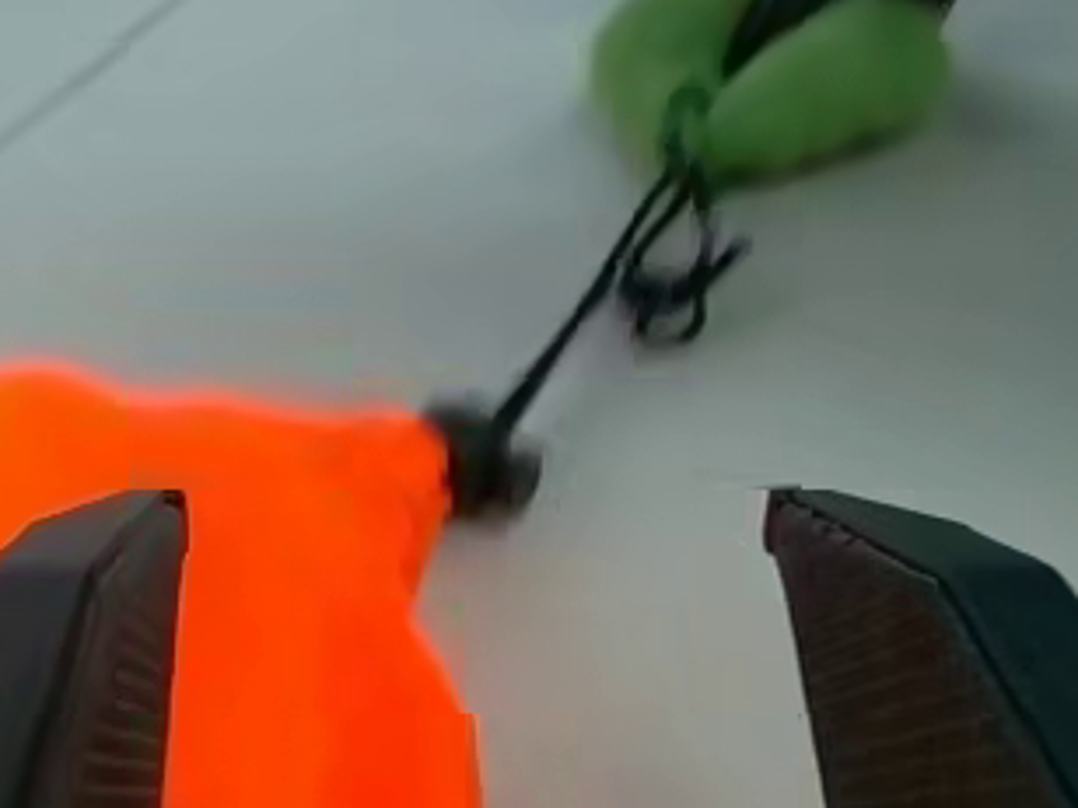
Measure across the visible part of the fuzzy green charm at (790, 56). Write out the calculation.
Physical size ≈ 6.0 cm
Edges: (608, 113), (939, 11)
Apparent size = √((939 − 608)² + (113 − 11)²) = 346 px
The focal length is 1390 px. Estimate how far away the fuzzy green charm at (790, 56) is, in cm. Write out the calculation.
Depth = focal length × physical size ÷ apparent size = 1390 × 6.0 ÷ 346 = 24.1 cm
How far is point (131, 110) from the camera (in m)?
0.33
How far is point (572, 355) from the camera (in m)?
0.22
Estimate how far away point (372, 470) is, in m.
0.17
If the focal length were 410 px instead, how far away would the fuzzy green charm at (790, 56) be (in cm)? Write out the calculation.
Depth = focal length × physical size ÷ apparent size = 410 × 6.0 ÷ 346 = 7.1 cm
